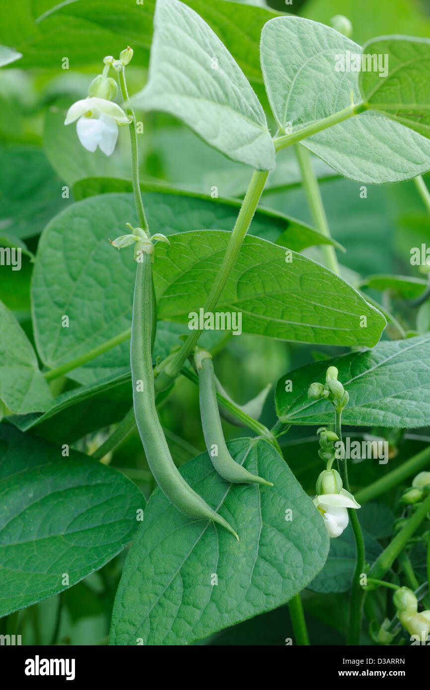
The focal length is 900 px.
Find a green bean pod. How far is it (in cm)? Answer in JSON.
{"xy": [149, 409], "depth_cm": 31.5}
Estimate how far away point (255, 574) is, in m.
0.314
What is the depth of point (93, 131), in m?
0.304
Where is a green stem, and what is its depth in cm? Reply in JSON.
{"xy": [359, 554], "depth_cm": 34.9}
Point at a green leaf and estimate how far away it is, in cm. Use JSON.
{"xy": [114, 272], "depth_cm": 41.1}
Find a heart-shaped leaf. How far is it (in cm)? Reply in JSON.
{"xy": [211, 561], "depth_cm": 32.1}
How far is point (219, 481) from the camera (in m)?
0.341
